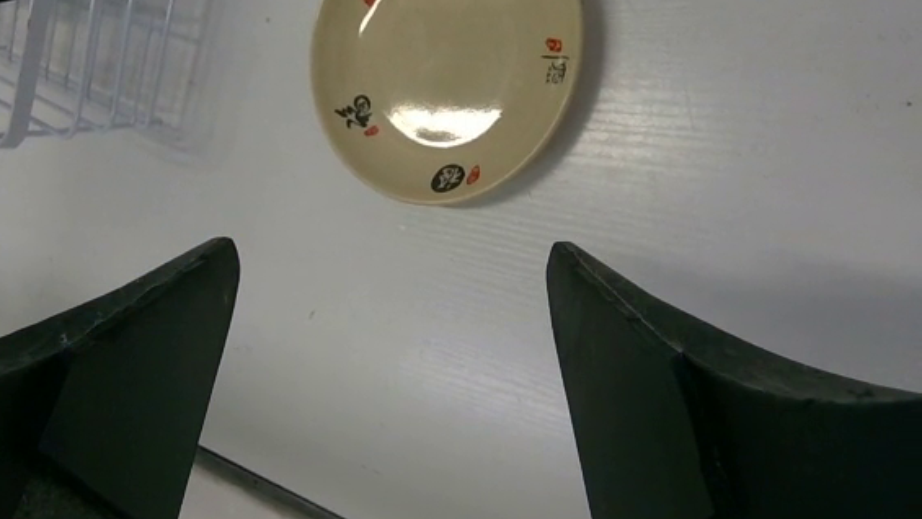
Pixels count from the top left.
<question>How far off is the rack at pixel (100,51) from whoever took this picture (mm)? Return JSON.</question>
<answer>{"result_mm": 489}</answer>
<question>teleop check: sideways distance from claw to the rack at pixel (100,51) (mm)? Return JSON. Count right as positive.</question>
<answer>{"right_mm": -237}</answer>
